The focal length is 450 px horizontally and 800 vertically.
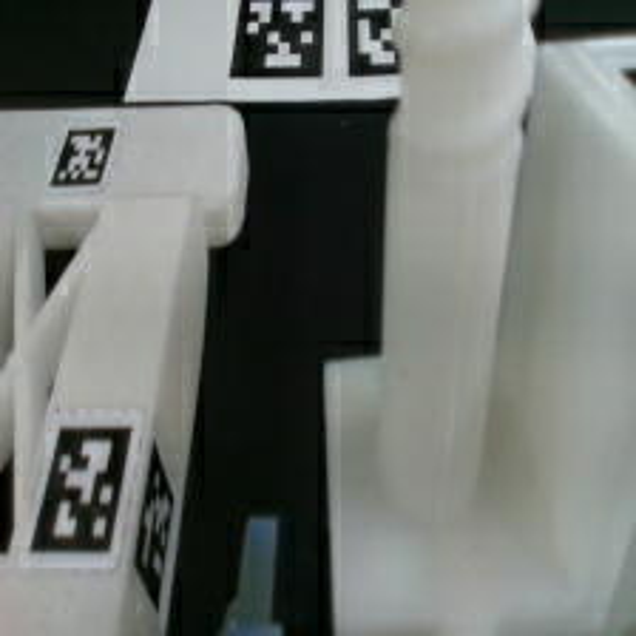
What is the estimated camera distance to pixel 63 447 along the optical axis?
0.392ft

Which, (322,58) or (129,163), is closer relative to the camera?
(129,163)

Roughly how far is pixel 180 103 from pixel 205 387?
0.103 metres

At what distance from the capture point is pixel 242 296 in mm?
177

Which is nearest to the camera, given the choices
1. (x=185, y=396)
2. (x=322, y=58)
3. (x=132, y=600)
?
(x=132, y=600)

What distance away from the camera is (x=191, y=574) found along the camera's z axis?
0.445 feet

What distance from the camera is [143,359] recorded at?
0.425ft

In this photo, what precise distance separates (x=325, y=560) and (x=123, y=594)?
0.173 ft

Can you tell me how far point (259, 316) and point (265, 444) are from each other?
3.2 cm

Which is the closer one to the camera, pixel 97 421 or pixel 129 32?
pixel 97 421

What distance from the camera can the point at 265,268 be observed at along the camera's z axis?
0.182 metres

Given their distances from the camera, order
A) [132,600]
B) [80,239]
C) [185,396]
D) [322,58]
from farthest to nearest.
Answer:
[322,58], [80,239], [185,396], [132,600]

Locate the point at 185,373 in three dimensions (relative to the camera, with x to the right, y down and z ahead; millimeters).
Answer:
(-45, 11, 147)

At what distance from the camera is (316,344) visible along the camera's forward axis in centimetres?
16.6

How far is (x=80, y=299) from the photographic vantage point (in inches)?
5.44

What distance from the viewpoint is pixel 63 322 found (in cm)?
14.9

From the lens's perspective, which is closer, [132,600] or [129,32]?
[132,600]

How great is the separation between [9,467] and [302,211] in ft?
0.381

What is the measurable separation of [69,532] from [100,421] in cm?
1.8

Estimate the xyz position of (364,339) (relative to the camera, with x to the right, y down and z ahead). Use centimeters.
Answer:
(1.6, 0.6, 16.7)

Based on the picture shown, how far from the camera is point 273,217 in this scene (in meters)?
0.193

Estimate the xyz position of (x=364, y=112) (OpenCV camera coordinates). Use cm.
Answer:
(2.1, -5.5, 21.8)

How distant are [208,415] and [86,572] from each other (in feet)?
0.178
